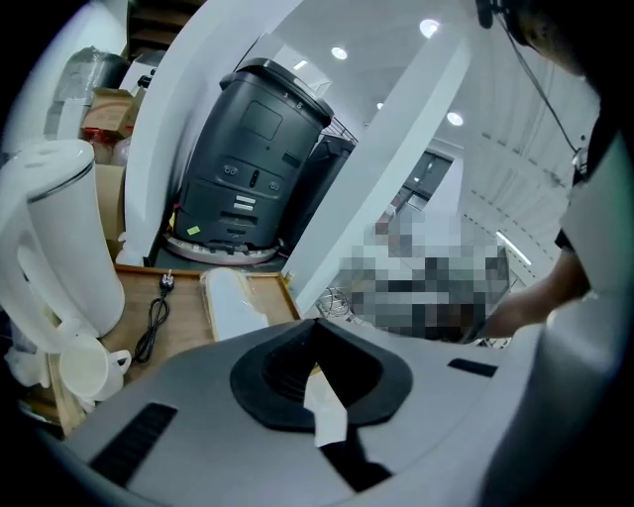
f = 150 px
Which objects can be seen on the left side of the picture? A kettle, a mug, a power cable and a cardboard box
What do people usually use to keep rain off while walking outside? An umbrella
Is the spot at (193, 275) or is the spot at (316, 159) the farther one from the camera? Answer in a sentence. Of the spot at (193, 275) and the spot at (316, 159), the more distant from the viewpoint is the spot at (316, 159).
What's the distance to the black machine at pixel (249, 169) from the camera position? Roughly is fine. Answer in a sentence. The camera depth at the black machine at pixel (249, 169) is 24in.
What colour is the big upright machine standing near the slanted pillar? The big upright machine is dark grey, nearly black.
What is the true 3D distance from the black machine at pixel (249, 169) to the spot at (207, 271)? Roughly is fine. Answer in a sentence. The real-world distance between the black machine at pixel (249, 169) and the spot at (207, 271) is approximately 20in.
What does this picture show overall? It shows a tilted wide-angle view of a white room with a kettle, a mug and a plug cable near the camera, a large machine behind them, and part of a person's arm on the right.
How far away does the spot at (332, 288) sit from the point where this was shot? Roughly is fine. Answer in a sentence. In camera coordinates, the spot at (332, 288) has a depth of 52in.
